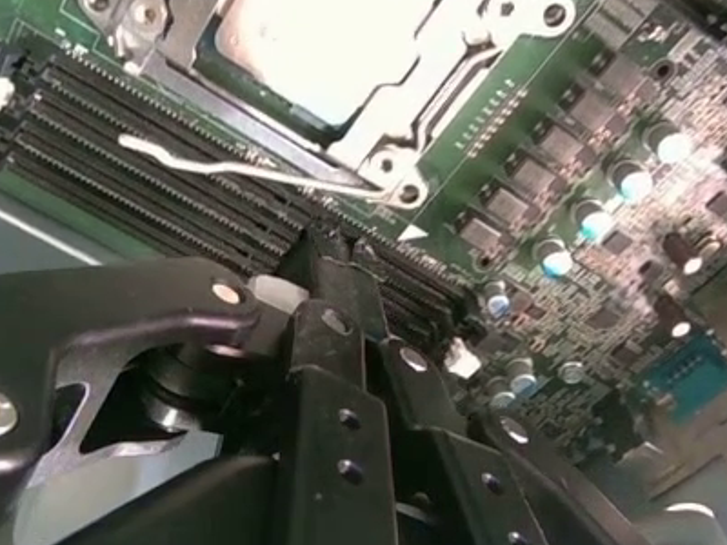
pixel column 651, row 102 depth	19.3 centimeters
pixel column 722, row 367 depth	22.7 centimeters
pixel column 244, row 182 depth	19.6 centimeters
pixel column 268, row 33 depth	17.0 centimeters
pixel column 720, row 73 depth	19.0 centimeters
